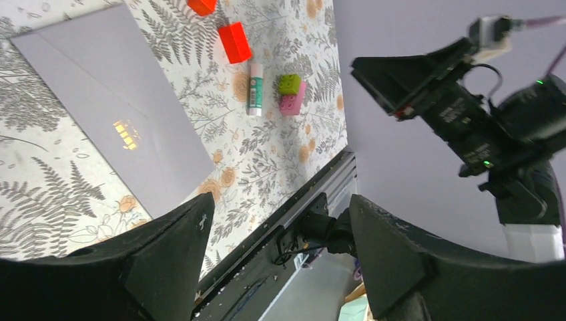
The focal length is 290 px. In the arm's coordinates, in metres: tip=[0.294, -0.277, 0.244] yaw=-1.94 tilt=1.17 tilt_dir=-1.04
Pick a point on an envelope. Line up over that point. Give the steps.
Envelope: pixel (89, 55)
Spot straight below the gripper: (87, 172)
Error right in the image ~ 0.004 m
Error up in the image ~ 0.113 m
Image right, in the arm's axes = (cos(yaw), sin(yaw)) = (cos(-1.94), sin(-1.94)) = (-0.361, -0.933)
Image up, in the arm's axes = (-sin(yaw), cos(yaw)) = (0.933, -0.361)
Move = error right * image right + error up * image up = 0.004 * (-0.361, -0.933) + 0.113 * (0.933, -0.361) = (0.104, -0.045) m
Goal = tip + move = (0.294, -0.277) + (0.104, -0.045) = (0.398, -0.322) m
Length of the move = sqrt(0.104**2 + (-0.045)**2) = 0.113 m
Lined up before the move (within 0.02 m)? 0.113 >= 0.02, so no
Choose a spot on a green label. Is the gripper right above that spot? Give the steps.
Green label: pixel (256, 81)
Spot straight below the gripper: (87, 172)
Error right in the image ~ 0.234 m
Error up in the image ~ 0.126 m
Image right, in the arm's axes = (cos(yaw), sin(yaw)) = (cos(-1.94), sin(-1.94)) = (-0.361, -0.933)
Image up, in the arm's axes = (-sin(yaw), cos(yaw)) = (0.933, -0.361)
Move = error right * image right + error up * image up = 0.234 * (-0.361, -0.933) + 0.126 * (0.933, -0.361) = (0.033, -0.264) m
Goal = tip + move = (0.294, -0.277) + (0.033, -0.264) = (0.327, -0.541) m
Length of the move = sqrt(0.033**2 + (-0.264)**2) = 0.266 m
Lined up (within 0.02 m)? 0.266 >= 0.02, so no
